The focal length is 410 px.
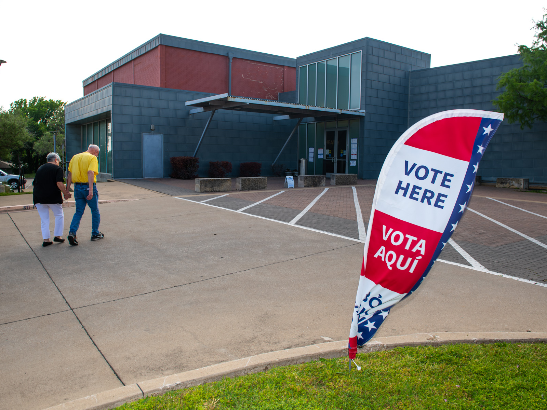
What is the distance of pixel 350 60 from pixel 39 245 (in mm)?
20231

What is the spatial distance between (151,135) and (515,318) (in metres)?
20.9

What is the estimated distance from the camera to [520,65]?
1936 cm

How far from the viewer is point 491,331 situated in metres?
3.86

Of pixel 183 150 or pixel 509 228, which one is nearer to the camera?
pixel 509 228

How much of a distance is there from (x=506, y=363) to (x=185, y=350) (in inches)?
103

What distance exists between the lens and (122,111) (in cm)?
2134

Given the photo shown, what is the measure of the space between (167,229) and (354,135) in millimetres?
17037

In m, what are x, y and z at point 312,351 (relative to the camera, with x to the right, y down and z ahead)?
(0.33, 1.23, 3.45)

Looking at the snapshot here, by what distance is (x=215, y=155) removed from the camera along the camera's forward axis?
2456 centimetres

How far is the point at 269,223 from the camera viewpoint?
950cm

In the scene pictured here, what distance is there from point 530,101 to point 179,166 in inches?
650

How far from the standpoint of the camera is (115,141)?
21337 millimetres

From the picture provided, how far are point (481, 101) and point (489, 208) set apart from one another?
1134cm

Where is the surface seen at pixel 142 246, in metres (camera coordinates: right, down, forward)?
(-2.35, 0.74, 7.36)

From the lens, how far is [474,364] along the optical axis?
10.6 ft

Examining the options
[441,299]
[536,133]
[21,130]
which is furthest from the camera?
[536,133]

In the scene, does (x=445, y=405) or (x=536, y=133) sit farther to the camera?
(x=536, y=133)

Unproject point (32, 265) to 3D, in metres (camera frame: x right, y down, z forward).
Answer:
(-3.56, 0.90, 6.10)

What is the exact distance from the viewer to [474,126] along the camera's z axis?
2324 millimetres

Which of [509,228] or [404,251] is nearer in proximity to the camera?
[404,251]

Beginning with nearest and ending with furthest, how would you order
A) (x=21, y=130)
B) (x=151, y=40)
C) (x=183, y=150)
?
(x=21, y=130)
(x=183, y=150)
(x=151, y=40)

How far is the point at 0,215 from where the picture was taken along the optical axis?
1079cm
